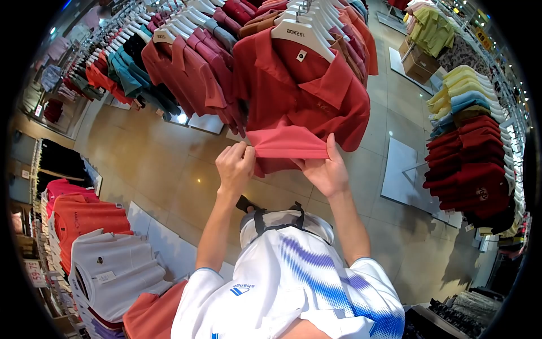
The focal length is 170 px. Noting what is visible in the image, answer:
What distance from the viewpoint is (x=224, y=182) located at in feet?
1.162

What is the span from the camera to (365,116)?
1.093 ft

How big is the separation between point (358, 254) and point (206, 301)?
0.358 meters

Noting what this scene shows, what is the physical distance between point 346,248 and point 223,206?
0.315 meters

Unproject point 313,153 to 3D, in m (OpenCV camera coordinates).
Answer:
(0.074, -0.036, 0.326)

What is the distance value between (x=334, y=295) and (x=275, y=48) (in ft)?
1.685

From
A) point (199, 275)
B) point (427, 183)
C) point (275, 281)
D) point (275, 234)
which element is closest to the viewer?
point (275, 281)

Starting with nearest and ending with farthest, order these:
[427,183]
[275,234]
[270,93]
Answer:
[275,234] < [270,93] < [427,183]

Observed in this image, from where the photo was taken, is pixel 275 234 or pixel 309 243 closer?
pixel 309 243

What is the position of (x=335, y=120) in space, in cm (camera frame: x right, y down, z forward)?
(16.1, -13.6, 42.3)

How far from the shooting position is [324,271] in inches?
10.93

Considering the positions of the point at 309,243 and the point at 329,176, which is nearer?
the point at 329,176

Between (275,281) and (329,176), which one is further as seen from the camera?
(329,176)

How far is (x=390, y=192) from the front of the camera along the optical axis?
4.870ft

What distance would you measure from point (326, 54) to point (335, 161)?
216 mm

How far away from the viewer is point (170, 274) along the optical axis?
1.230 metres

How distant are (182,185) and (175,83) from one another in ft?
4.048

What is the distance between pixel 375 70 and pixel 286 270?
0.700 m

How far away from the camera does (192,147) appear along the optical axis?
5.553ft

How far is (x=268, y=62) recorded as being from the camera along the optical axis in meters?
0.372

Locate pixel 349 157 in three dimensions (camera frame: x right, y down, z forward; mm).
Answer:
(721, -142, 1569)

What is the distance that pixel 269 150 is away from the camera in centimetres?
33.5

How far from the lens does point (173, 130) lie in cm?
176.9
